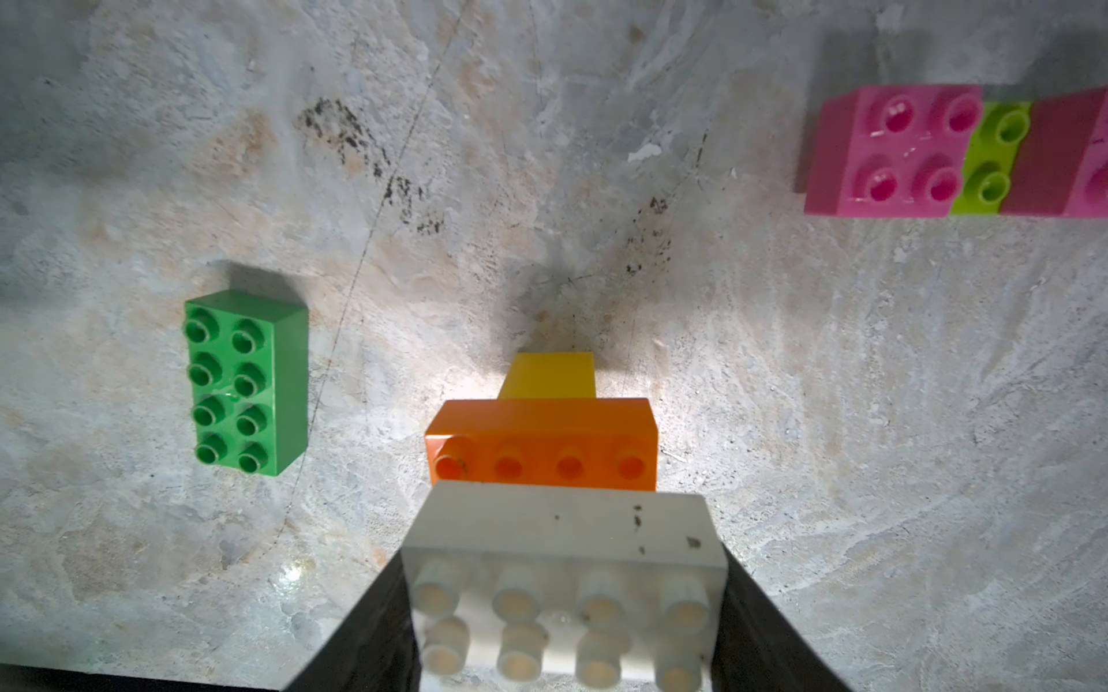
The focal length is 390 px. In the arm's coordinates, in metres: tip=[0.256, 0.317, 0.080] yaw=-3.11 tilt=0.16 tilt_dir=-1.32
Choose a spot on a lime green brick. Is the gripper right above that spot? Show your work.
Lime green brick: pixel (244, 333)
Spot straight below the gripper: (566, 563)
Gap right in the image ≈ -0.114 m
Gap up in the image ≈ 0.038 m
Image right, in the arm's axes = (cos(yaw), sin(yaw)) = (cos(-3.11), sin(-3.11)) = (-1.000, -0.032)
Image up, in the arm's axes = (-sin(yaw), cos(yaw)) = (0.032, -1.000)
Move = gap right × image right + gap up × image up = -0.114 × (-1.000, -0.032) + 0.038 × (0.032, -1.000) = (0.115, -0.034) m
Goal = tip + move = (0.256, 0.317) + (0.115, -0.034) = (0.371, 0.283) m
Distance to move = √(0.115² + (-0.034)²) = 0.120 m
Lined up (within 0.02 m)? 0.120 ≥ 0.02, so no
